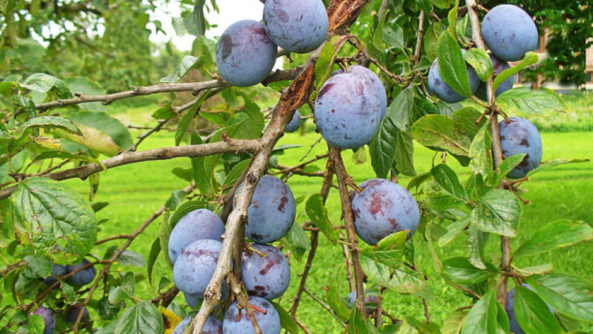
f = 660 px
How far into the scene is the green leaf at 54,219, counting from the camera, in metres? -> I'd estimate 0.342 m.
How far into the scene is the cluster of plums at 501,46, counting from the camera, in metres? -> I'd estimate 0.411 m.
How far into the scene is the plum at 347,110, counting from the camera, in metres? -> I'd estimate 0.329 m.
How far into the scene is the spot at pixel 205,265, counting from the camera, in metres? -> I'd estimate 0.322 m.
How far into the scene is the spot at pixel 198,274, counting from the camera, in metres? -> I'd estimate 0.322 m.
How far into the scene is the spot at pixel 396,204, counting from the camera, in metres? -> I'd estimate 0.361 m.
